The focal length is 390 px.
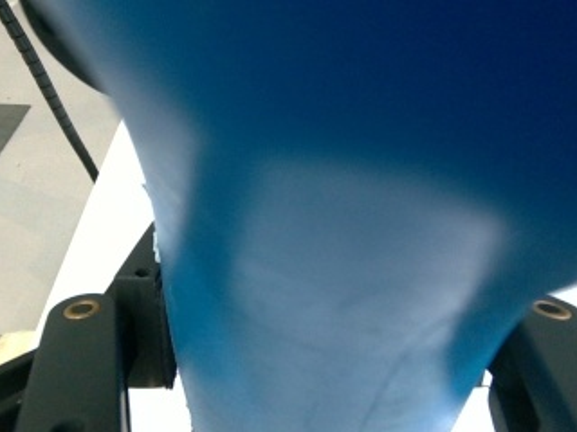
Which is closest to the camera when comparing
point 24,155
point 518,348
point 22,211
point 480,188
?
point 480,188

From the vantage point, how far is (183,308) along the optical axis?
2.66 inches

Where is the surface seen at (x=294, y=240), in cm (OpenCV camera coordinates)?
(0.1, 0.3, 5.2)

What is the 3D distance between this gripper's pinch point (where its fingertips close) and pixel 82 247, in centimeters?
25.0

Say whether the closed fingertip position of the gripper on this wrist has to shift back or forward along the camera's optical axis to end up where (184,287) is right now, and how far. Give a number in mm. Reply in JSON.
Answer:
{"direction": "back", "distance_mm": 49}

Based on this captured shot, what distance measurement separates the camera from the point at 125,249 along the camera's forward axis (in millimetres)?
307

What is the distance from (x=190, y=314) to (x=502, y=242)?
4.8 cm

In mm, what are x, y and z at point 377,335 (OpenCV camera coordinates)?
(14, 18, 62)

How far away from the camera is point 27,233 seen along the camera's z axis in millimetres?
802

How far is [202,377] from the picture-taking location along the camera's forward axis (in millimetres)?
76

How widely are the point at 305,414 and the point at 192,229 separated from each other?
0.145ft

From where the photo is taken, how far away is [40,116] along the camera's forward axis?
107.3 centimetres

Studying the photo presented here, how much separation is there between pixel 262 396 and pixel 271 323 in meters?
0.021

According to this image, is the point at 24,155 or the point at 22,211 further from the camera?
the point at 24,155

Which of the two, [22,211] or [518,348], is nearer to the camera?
[518,348]

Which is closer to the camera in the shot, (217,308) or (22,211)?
(217,308)

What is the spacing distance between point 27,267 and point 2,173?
1.030ft

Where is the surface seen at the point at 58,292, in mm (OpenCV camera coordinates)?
(-169, 56, 272)

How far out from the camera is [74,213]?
2.815ft

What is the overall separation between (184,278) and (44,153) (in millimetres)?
1118

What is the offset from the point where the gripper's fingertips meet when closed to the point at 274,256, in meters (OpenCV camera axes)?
(0.000, -0.001, -0.059)

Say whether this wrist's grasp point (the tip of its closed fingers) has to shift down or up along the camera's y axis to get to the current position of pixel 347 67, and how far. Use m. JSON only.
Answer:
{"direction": "up", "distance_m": 0.021}

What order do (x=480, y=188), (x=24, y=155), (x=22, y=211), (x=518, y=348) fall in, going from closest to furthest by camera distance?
(x=480, y=188), (x=518, y=348), (x=22, y=211), (x=24, y=155)

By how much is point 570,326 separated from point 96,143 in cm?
114.7

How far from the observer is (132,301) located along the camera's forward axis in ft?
0.252

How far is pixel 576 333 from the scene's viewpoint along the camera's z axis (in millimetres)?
69

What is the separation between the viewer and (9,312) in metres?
0.682
